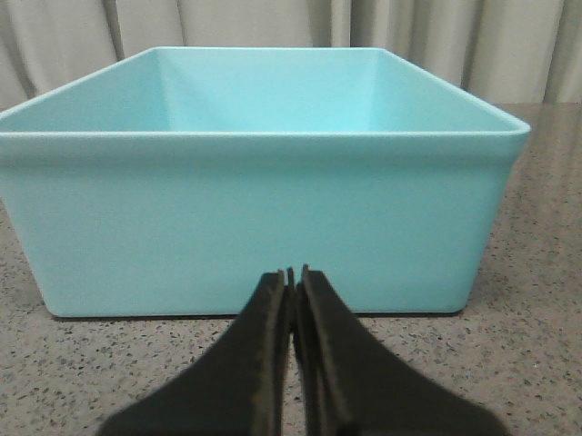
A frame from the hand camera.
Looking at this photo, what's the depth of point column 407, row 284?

22.5 cm.

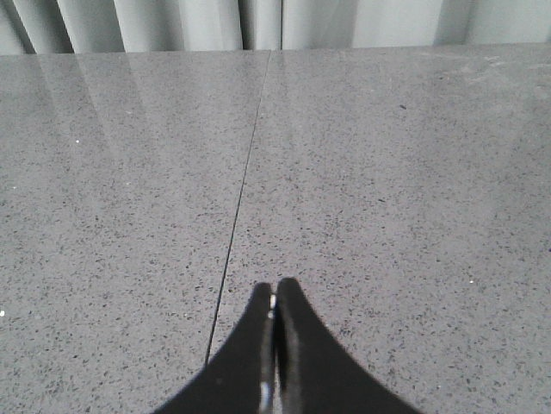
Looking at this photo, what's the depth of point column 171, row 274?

30.7 cm.

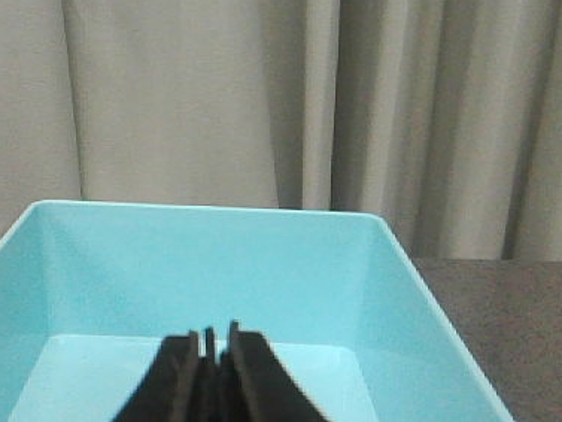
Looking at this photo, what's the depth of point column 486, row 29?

67.4 cm.

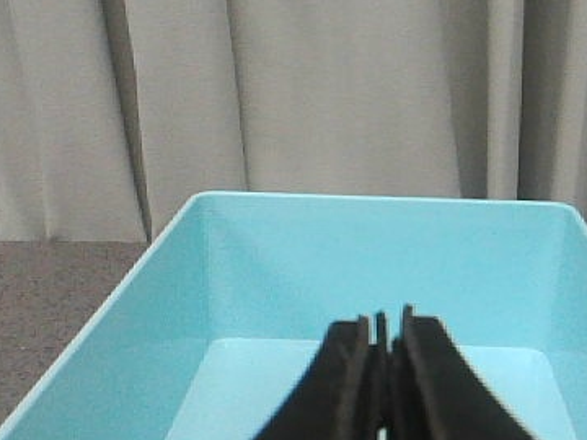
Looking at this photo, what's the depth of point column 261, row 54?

66.4 cm.

